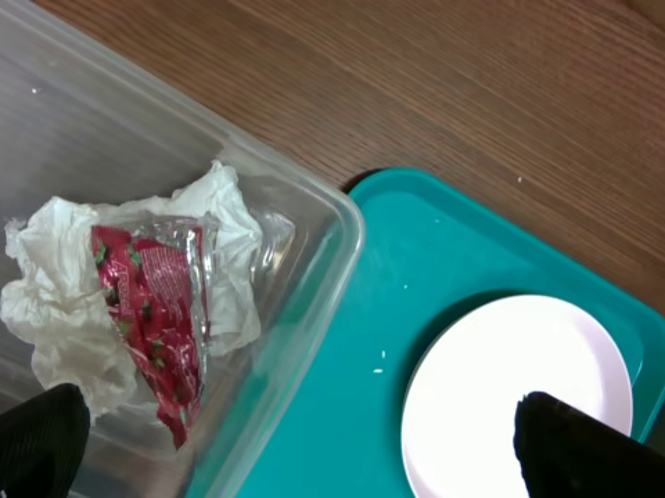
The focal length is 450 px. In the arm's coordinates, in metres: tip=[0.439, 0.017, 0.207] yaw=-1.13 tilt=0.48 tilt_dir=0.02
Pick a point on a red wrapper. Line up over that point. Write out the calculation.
Red wrapper: at (155, 253)
Spot straight below the gripper: (240, 299)
Error right in the image ~ -0.045 m
Error up in the image ~ 0.028 m
Image right, in the arm's axes = (cos(yaw), sin(yaw)) = (cos(-1.13), sin(-1.13)) = (0.427, -0.904)
Image up, in the arm's axes = (-sin(yaw), cos(yaw)) = (0.904, 0.427)
Move = error right * image right + error up * image up = -0.045 * (0.427, -0.904) + 0.028 * (0.904, 0.427) = (0.006, 0.053) m
Goal = tip + move = (0.439, 0.017) + (0.006, 0.053) = (0.445, 0.070) m
Length of the move = sqrt(0.006**2 + 0.053**2) = 0.053 m
Lined up to begin with (within 0.02 m)? 0.053 >= 0.02, so no
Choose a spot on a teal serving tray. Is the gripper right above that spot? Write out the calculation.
Teal serving tray: at (448, 257)
Spot straight below the gripper: (240, 299)
Error right in the image ~ 0.153 m
Error up in the image ~ 0.024 m
Image right, in the arm's axes = (cos(yaw), sin(yaw)) = (cos(-1.13), sin(-1.13)) = (0.427, -0.904)
Image up, in the arm's axes = (-sin(yaw), cos(yaw)) = (0.904, 0.427)
Move = error right * image right + error up * image up = 0.153 * (0.427, -0.904) + 0.024 * (0.904, 0.427) = (0.087, -0.128) m
Goal = tip + move = (0.439, 0.017) + (0.087, -0.128) = (0.526, -0.111) m
Length of the move = sqrt(0.087**2 + (-0.128)**2) = 0.155 m
Lined up (within 0.02 m)? 0.155 >= 0.02, so no
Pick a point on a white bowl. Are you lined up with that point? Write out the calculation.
White bowl: at (528, 345)
Spot straight below the gripper: (240, 299)
Error right in the image ~ 0.218 m
Error up in the image ~ -0.042 m
Image right, in the arm's axes = (cos(yaw), sin(yaw)) = (cos(-1.13), sin(-1.13)) = (0.427, -0.904)
Image up, in the arm's axes = (-sin(yaw), cos(yaw)) = (0.904, 0.427)
Move = error right * image right + error up * image up = 0.218 * (0.427, -0.904) + (-0.042) * (0.904, 0.427) = (0.055, -0.215) m
Goal = tip + move = (0.439, 0.017) + (0.055, -0.215) = (0.494, -0.198) m
Length of the move = sqrt(0.055**2 + (-0.215)**2) = 0.222 m
Lined up (within 0.02 m)? 0.222 >= 0.02, so no
